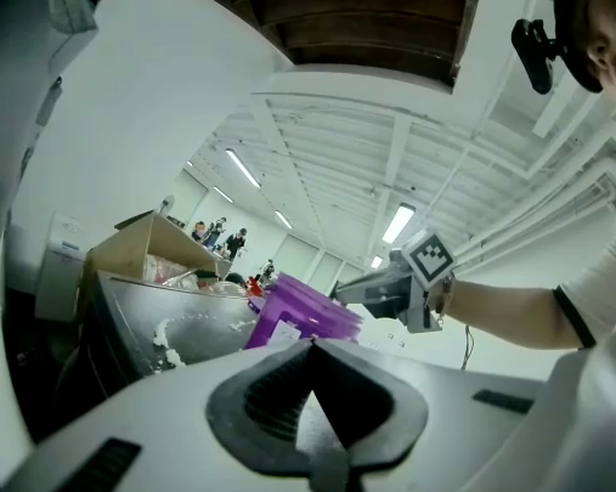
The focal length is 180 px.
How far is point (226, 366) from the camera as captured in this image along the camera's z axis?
70mm

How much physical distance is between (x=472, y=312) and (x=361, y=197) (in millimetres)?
2838

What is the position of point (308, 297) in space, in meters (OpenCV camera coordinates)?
(0.000, 0.066, 0.230)

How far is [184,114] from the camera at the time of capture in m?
0.867

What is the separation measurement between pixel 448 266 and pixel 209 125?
4.971ft

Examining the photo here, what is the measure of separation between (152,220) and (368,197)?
2.751m

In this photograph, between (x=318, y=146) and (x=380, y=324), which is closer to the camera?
(x=318, y=146)

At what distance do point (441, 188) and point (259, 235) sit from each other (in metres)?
4.018

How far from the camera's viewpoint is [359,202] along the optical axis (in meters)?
3.026

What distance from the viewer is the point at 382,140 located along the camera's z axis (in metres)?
1.698

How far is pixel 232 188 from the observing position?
13.661ft

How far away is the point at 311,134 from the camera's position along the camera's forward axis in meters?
2.139

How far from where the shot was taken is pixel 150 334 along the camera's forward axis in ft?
0.597

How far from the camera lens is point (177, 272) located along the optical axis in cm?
77.5

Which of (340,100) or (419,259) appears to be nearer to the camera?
(419,259)

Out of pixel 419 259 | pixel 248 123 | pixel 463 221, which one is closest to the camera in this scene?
pixel 419 259

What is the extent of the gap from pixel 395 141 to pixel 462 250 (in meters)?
1.528

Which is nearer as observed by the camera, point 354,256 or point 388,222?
point 388,222

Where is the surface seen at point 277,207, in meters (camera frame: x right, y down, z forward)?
(-0.780, -1.004, 4.638)

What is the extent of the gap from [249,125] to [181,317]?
3.005 metres

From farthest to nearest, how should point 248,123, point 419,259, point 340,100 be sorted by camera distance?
point 248,123
point 340,100
point 419,259

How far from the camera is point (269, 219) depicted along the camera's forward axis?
4.700 m

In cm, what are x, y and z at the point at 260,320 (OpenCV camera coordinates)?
(-7.2, 11.2, 26.1)
